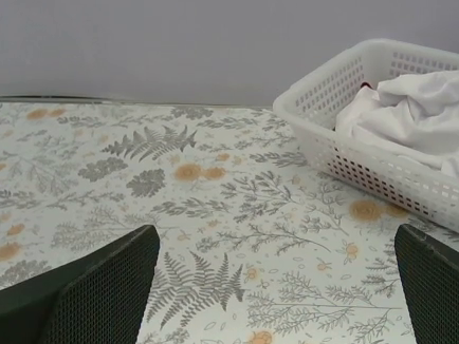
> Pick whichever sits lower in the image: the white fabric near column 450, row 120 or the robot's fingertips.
the robot's fingertips
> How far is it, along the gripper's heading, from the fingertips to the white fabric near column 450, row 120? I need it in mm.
303 mm
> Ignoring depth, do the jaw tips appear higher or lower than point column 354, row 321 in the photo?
higher
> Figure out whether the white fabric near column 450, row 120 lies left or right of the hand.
right
